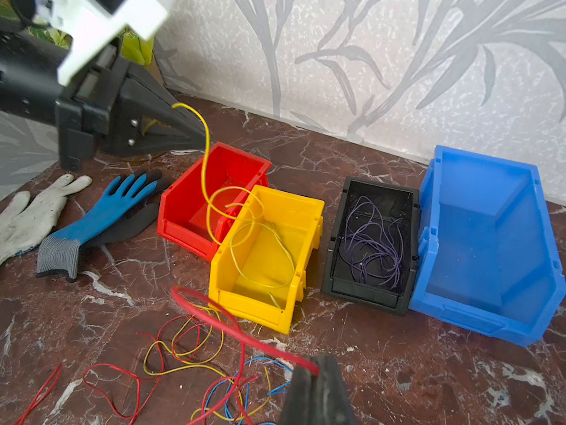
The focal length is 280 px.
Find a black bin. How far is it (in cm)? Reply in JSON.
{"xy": [394, 200], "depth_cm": 47.6}
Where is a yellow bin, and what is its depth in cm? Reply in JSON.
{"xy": [258, 250], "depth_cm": 47.4}
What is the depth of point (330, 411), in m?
0.07
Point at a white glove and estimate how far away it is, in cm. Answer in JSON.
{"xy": [14, 233], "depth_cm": 48.1}
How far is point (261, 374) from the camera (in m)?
0.37
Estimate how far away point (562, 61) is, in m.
0.44
